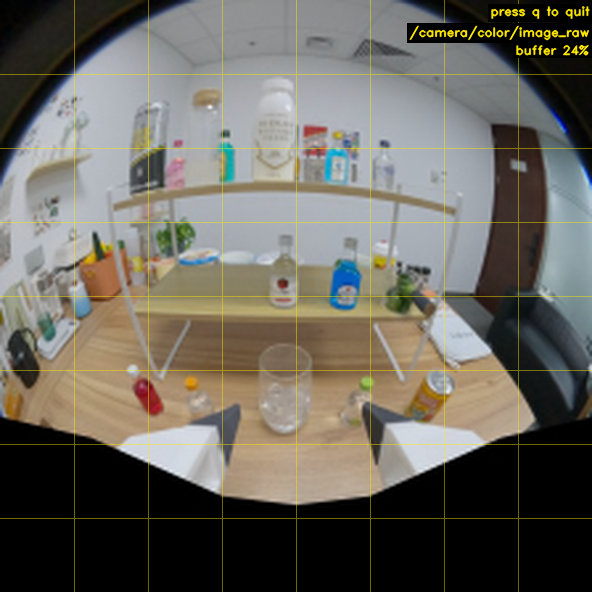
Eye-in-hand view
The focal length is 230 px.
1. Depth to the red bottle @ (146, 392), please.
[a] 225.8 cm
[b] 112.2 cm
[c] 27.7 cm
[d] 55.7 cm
c
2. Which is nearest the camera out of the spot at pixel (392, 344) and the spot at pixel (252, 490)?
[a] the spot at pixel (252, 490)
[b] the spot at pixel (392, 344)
a
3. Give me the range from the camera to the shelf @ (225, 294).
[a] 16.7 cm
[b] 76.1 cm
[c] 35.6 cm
c
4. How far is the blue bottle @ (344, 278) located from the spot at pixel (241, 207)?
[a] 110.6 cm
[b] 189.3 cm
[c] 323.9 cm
b
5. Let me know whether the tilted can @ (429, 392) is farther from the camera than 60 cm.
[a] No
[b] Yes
a
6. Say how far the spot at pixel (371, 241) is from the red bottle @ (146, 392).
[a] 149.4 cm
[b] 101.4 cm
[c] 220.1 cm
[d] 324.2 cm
c
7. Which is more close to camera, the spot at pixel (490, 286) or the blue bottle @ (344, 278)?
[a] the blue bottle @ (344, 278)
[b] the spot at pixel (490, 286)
a
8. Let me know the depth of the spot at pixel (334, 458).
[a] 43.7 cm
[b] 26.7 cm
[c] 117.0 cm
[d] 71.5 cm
b
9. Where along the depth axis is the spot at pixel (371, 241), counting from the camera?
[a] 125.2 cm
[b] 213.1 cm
b
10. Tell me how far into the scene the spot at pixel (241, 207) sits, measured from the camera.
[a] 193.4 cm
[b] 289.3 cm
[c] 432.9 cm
a
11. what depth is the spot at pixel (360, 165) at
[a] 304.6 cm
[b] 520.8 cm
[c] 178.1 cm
c
